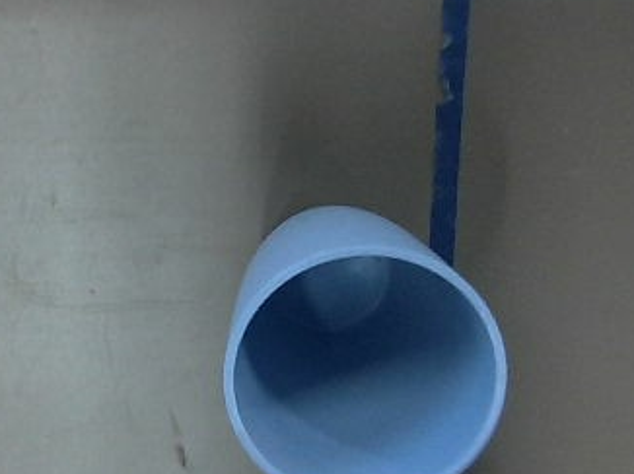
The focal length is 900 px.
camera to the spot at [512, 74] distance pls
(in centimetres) 34.7 cm
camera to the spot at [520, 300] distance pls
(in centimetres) 37.1 cm
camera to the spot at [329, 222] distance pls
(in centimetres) 31.4 cm
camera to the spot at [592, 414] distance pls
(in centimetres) 38.6 cm
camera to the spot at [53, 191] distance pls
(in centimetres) 34.3 cm
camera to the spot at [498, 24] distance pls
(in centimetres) 34.2 cm
